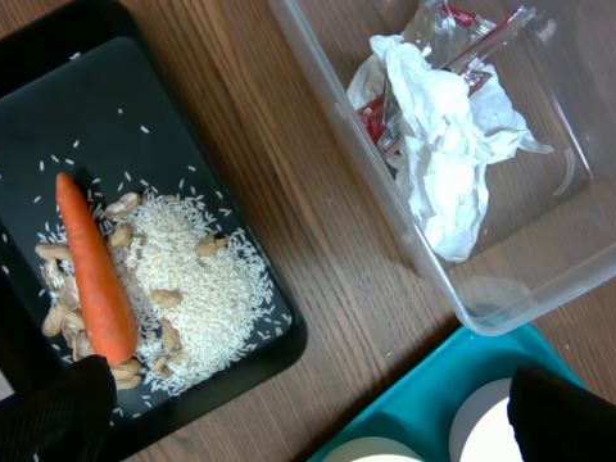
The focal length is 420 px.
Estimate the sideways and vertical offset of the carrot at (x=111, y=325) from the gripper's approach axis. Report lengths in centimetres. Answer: left by 13.6 centimetres, down by 10.7 centimetres
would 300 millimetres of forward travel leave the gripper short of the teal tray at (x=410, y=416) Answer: no
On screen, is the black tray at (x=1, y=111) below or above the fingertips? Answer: above
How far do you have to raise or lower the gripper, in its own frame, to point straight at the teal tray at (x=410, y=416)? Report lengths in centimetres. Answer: down by 20.3 centimetres
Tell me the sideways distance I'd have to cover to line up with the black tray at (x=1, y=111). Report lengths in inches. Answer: left by 8.6 inches
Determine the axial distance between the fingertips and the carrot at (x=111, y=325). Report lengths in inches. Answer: approximately 6.0 inches
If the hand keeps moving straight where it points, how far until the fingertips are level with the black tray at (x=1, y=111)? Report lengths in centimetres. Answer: approximately 22.6 centimetres
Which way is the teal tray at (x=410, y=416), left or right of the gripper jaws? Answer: right
